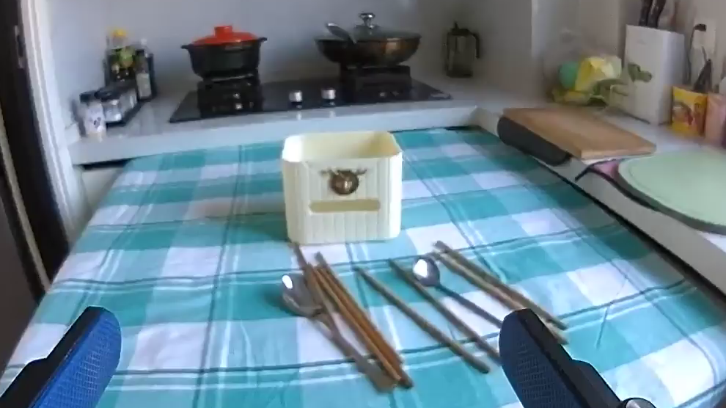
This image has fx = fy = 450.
Estimate the cream utensil holder at [341, 182]'s real width, not how big it looks in the image.
(A) 4.7 cm
(B) 8.7 cm
(C) 16.1 cm
(D) 29.6 cm
Answer:
(C) 16.1 cm
In the actual world, the cream utensil holder at [341, 182] is how far from the spoon at [427, 271]?
(A) 47.1 cm
(B) 16.2 cm
(C) 27.7 cm
(D) 9.5 cm
Answer:
(B) 16.2 cm
